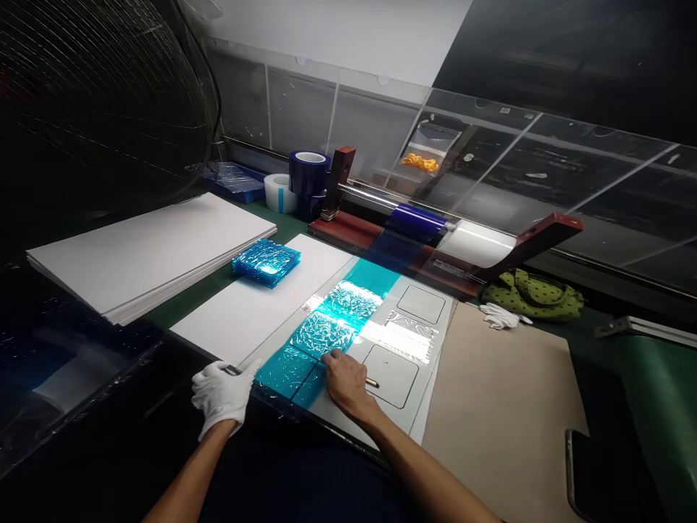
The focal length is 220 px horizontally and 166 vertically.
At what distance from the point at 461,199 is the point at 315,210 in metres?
0.444

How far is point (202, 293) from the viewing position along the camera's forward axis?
549mm

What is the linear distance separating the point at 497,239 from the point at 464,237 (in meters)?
0.075

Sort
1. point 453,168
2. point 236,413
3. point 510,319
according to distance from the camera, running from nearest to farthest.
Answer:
point 236,413, point 453,168, point 510,319

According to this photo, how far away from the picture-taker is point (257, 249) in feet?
1.928

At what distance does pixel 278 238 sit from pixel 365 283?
13.34 inches

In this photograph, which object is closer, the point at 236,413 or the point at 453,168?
the point at 236,413

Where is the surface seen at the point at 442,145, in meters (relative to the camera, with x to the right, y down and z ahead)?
(0.213, -0.353, 0.532)

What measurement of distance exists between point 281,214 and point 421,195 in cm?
47.9

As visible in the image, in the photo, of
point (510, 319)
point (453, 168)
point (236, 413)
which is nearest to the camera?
point (236, 413)

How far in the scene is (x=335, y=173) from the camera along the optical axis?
1.897 feet

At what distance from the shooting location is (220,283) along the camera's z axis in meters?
0.574

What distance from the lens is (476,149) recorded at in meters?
0.534

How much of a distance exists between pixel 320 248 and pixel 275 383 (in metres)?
0.476

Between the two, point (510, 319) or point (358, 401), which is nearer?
point (358, 401)

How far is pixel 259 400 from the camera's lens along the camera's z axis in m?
0.398

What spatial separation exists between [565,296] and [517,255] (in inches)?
12.61

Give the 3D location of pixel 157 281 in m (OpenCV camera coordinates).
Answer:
(-0.636, 0.086, 0.698)

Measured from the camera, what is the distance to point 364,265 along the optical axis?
690 mm

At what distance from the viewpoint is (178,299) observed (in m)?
0.535

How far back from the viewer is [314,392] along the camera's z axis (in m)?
0.433

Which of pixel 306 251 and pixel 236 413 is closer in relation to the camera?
pixel 236 413

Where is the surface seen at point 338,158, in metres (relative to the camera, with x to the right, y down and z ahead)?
(-0.027, -0.330, 0.544)
